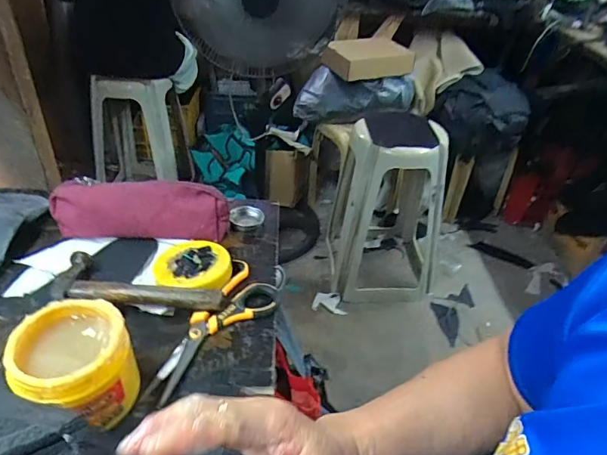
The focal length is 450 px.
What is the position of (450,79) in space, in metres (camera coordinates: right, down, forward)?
(0.498, -0.501, 1.558)

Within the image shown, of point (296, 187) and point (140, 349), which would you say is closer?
point (140, 349)

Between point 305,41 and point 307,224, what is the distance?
78.4 cm

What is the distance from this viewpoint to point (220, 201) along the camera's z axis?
594mm

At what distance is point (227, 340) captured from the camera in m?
0.483

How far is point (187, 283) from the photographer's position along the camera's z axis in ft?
1.664

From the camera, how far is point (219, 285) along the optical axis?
20.58 inches

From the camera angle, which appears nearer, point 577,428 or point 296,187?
point 577,428

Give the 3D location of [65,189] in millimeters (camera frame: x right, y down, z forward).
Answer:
(-301, -48, 559)

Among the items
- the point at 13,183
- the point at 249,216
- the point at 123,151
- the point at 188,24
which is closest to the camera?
the point at 249,216

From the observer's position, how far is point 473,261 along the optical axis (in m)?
1.658

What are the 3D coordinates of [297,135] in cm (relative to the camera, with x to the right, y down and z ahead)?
(-2.3, -33.9, 167.4)

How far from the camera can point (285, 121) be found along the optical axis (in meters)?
1.692

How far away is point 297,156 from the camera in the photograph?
1.676 m

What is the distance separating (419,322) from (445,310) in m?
0.093

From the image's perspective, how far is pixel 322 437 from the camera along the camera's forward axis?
295mm

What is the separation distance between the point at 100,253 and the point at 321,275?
3.540 feet

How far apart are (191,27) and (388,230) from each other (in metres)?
0.972

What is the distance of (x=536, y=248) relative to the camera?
1690 millimetres

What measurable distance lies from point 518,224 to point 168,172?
4.784 ft

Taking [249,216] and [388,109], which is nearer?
[249,216]

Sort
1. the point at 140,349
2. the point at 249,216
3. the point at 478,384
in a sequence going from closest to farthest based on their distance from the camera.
1. the point at 478,384
2. the point at 140,349
3. the point at 249,216

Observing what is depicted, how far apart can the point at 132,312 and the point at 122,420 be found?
0.132 metres
